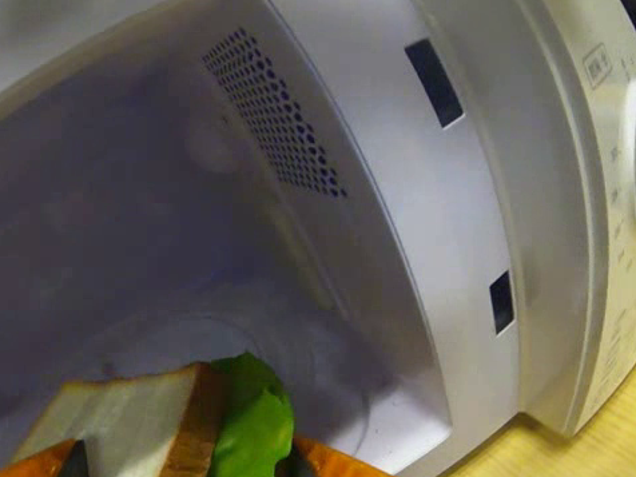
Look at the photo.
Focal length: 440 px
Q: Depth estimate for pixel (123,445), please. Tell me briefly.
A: 0.103 meters, roughly.
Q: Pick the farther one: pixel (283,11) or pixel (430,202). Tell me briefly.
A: Probably pixel (430,202).
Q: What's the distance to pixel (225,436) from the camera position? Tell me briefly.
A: Approximately 0.109 meters.
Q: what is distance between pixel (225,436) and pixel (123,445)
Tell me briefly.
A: approx 0.031 meters
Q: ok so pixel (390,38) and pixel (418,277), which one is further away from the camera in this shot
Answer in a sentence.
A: I think pixel (418,277).
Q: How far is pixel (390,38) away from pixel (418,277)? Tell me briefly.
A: Roughly 0.066 meters.
